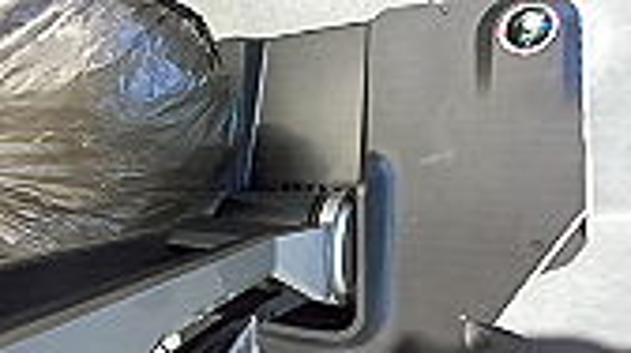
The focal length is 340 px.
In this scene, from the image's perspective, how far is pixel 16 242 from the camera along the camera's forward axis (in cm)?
24.5

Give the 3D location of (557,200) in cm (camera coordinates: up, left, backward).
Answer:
(-2.5, -24.4, -34.0)

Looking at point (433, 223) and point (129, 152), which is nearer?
point (129, 152)

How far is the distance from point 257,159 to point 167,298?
0.344 m

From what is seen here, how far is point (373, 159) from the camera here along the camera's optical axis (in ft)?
1.294

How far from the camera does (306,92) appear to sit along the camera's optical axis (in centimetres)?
49.8

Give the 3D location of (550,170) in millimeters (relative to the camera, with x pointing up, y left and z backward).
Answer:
(6, -240, -346)

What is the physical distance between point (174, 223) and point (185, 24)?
0.580 feet

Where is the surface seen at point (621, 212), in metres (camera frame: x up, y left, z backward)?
(-0.057, -0.492, -0.542)

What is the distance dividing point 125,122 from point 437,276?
1.105ft

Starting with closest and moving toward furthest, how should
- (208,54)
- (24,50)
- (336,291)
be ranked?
(24,50) → (208,54) → (336,291)

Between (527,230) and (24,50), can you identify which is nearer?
(24,50)

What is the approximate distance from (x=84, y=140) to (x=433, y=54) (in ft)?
1.182

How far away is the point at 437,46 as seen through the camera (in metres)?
0.394

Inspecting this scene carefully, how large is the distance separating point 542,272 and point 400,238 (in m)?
0.141

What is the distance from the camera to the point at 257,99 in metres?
0.523

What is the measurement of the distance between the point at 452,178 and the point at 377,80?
14.9 cm

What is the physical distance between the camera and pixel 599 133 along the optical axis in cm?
56.0

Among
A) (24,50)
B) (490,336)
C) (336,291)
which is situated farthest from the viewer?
(336,291)

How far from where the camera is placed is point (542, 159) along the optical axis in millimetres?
350

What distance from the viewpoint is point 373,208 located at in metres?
0.381

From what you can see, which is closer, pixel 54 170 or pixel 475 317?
pixel 54 170

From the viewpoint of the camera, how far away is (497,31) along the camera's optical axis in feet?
1.211
